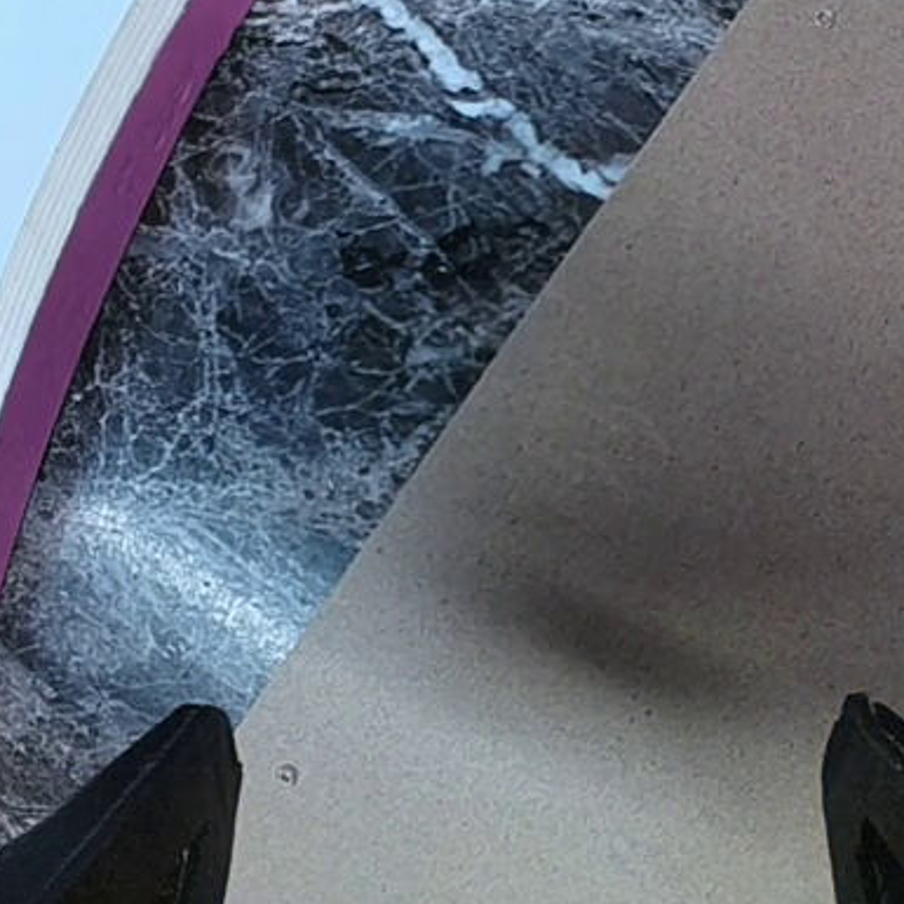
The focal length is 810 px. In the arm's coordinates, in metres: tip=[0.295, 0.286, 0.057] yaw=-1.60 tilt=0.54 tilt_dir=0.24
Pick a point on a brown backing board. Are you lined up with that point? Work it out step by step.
Brown backing board: at (902, 400)
Where the gripper would land: (568, 662)
Error right in the image ≈ 0.058 m
Error up in the image ≈ 0.046 m
Image right, in the arm's axes = (cos(yaw), sin(yaw)) = (cos(-1.60), sin(-1.60)) = (-0.029, -1.000)
Image up, in the arm's axes = (-sin(yaw), cos(yaw)) = (1.000, -0.029)
Move = error right × image right + error up × image up = 0.058 × (-0.029, -1.000) + 0.046 × (1.000, -0.029) = (0.044, -0.059) m
Goal = tip + move = (0.295, 0.286) + (0.044, -0.059) = (0.339, 0.227) m
Distance to move = √(0.044² + (-0.059)²) = 0.074 m
Lined up (within 0.02 m)? 0.074 ≥ 0.02, so no
